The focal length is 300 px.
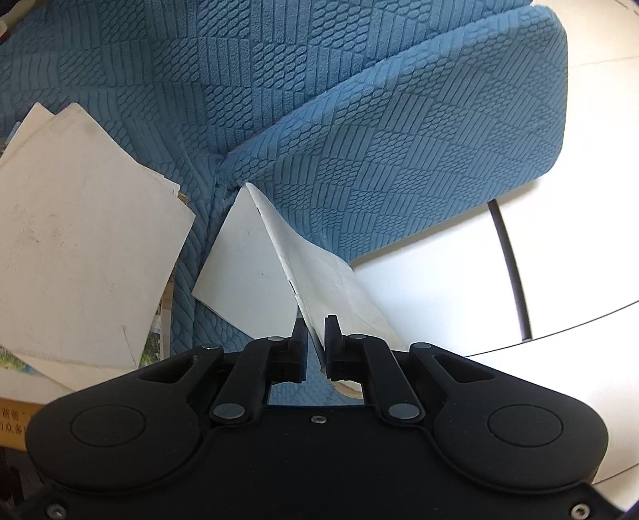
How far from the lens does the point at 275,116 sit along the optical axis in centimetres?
37.3

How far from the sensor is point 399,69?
11.71 inches

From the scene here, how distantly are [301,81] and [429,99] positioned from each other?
167 millimetres

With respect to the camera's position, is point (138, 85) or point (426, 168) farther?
point (426, 168)

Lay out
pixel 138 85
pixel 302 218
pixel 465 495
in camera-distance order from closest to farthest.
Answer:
pixel 465 495 < pixel 138 85 < pixel 302 218

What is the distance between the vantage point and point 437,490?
0.123 feet

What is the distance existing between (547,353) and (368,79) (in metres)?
0.592

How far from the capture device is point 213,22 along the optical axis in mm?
246

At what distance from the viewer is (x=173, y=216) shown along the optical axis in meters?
0.250

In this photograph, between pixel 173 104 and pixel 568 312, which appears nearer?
pixel 173 104

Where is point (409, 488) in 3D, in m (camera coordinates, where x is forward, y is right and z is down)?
(0.039, 0.016, 0.040)

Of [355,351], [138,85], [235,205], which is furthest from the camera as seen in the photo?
[235,205]

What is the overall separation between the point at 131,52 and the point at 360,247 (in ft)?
1.687

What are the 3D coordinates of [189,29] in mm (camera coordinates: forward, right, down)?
(248, -151, -269)

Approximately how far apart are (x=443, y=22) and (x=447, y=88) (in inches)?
3.80

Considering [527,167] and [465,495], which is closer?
[465,495]

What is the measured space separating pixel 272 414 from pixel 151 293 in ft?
0.659

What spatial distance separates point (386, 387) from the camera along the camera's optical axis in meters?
0.070

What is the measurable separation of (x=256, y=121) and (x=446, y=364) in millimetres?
381

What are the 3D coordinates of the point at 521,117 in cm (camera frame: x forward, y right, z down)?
(34.0, 31.1, -21.8)

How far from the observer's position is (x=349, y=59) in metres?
0.315

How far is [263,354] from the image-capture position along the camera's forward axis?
0.091 m

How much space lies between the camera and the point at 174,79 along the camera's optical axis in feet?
0.949
